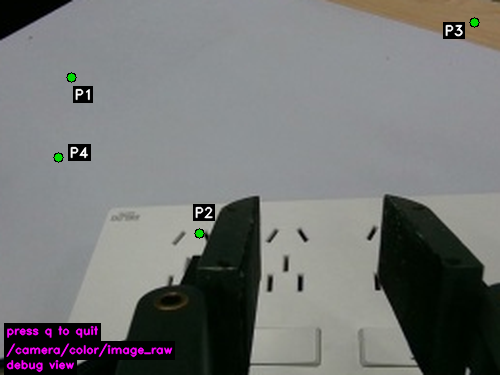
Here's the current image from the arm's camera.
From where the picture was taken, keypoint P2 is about nineteen centimetres away.
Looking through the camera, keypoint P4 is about twenty-nine centimetres away.
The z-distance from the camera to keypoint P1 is thirty-five centimetres.
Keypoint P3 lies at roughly thirty-three centimetres from the camera.
